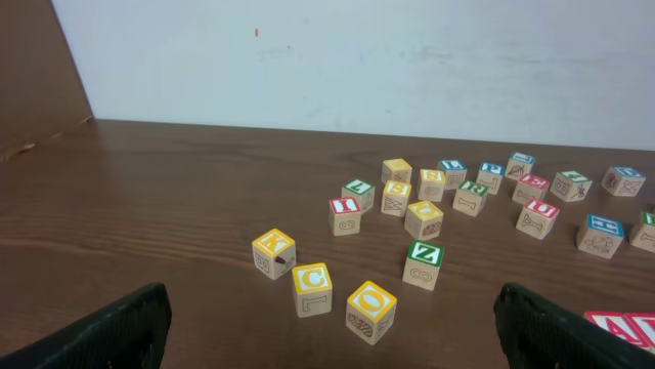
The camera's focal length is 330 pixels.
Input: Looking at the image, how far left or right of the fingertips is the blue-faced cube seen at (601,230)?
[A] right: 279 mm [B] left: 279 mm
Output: A
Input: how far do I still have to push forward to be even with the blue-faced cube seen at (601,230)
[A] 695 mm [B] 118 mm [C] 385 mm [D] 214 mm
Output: D
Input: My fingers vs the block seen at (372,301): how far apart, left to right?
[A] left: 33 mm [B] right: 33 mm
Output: B
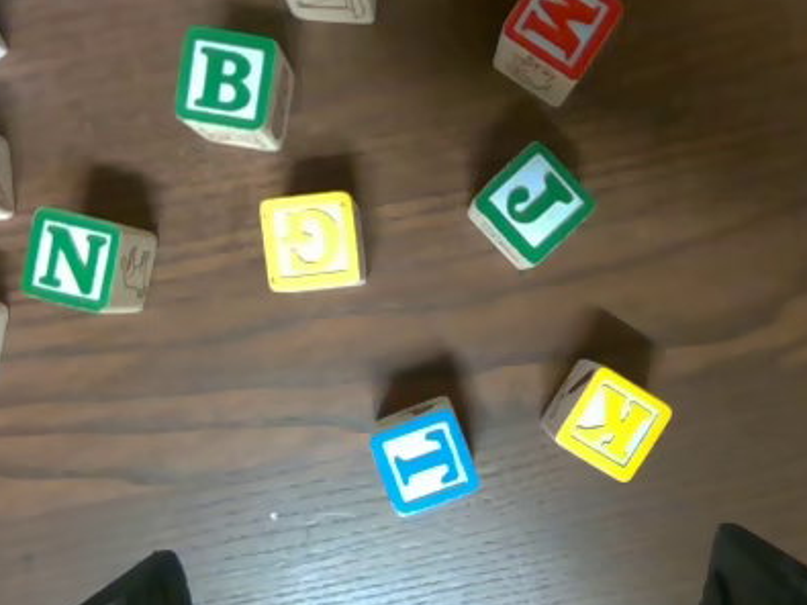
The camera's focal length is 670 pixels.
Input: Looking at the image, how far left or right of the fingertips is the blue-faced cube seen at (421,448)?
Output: Left: 4 mm.
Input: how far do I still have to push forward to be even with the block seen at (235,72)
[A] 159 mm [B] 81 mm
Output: A
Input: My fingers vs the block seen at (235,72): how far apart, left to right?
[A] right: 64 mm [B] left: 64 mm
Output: B
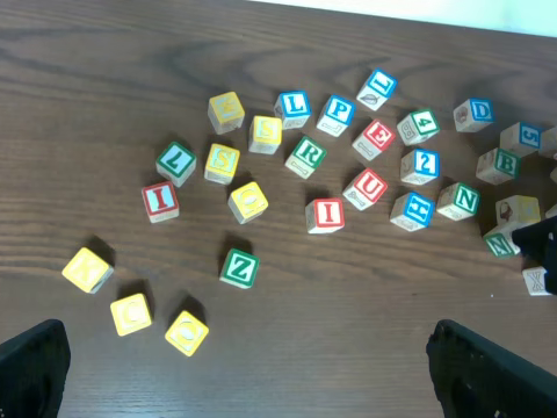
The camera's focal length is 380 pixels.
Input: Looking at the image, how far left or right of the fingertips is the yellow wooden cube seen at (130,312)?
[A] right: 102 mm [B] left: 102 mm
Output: B
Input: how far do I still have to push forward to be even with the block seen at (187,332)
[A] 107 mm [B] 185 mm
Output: B
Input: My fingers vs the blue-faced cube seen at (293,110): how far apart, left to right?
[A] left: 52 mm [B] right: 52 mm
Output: B
